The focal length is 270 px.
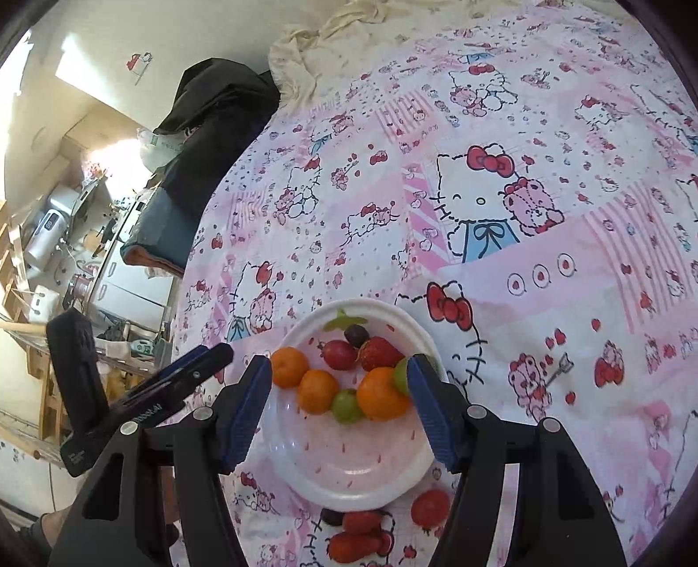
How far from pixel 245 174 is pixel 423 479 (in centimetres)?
60.0

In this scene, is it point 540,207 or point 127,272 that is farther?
point 127,272

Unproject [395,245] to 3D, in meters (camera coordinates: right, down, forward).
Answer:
(0.046, -0.038, 0.266)

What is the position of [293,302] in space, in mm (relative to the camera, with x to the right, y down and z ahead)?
(-66, 23, 318)

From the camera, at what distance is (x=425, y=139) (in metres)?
0.294

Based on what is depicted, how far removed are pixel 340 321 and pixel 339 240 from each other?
0.103 m

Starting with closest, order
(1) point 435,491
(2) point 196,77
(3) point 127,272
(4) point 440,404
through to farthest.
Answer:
(4) point 440,404, (1) point 435,491, (2) point 196,77, (3) point 127,272

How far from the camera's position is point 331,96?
0.610 meters

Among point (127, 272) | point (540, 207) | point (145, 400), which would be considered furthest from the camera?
point (127, 272)

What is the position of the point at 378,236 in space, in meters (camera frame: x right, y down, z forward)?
(0.031, -0.050, 0.285)

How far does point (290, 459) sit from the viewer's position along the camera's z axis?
0.749 feet

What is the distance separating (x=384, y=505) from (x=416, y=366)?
143 millimetres

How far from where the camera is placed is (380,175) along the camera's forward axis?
0.325m

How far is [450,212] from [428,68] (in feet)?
1.107

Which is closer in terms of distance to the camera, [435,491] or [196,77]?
[435,491]

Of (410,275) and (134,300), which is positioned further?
(134,300)

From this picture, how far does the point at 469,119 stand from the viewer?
0.260 m

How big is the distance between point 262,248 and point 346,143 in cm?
21.8

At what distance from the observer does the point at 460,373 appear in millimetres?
188

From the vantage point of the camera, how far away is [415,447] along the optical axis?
0.183 meters

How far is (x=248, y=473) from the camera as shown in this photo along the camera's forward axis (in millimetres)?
243

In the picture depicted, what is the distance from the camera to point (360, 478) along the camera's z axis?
7.64 inches

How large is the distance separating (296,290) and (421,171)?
205mm
